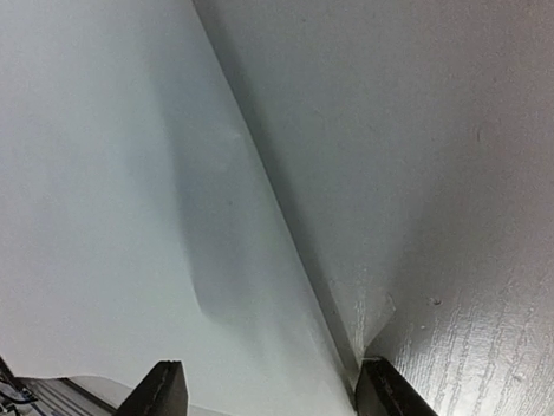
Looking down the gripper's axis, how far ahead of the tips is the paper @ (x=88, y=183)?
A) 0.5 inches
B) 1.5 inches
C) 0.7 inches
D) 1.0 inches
B

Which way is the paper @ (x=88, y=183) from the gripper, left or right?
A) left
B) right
A

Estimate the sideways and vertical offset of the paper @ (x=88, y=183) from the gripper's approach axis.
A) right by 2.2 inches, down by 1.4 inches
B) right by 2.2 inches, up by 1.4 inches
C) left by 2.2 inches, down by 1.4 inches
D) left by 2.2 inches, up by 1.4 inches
D

